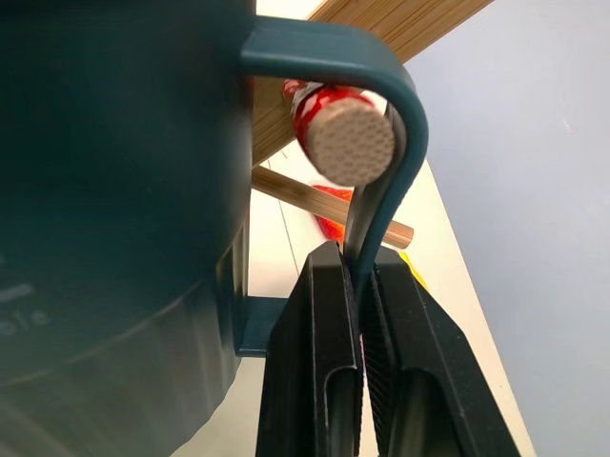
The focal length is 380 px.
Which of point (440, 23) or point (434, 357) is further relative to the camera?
point (440, 23)

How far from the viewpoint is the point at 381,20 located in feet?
0.309

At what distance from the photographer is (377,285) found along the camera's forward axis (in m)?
0.071

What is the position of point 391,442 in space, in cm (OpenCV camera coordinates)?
(1.6, 3.7, 6.4)

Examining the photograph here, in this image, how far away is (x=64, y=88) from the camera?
0.046m

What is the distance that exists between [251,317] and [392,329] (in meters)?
0.058

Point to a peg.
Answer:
[295,191]

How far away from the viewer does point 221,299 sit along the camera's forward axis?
0.082 m

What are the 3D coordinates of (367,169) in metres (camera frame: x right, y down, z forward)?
(0.011, -0.009, 0.060)

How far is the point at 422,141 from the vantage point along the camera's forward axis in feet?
0.196

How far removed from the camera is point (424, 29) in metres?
0.096

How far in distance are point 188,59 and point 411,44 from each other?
0.226 ft

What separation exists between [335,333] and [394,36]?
7.8 cm

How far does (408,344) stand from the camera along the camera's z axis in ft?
0.200

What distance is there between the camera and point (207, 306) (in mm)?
78

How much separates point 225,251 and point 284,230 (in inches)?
9.57

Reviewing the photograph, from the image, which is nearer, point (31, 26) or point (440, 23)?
point (31, 26)
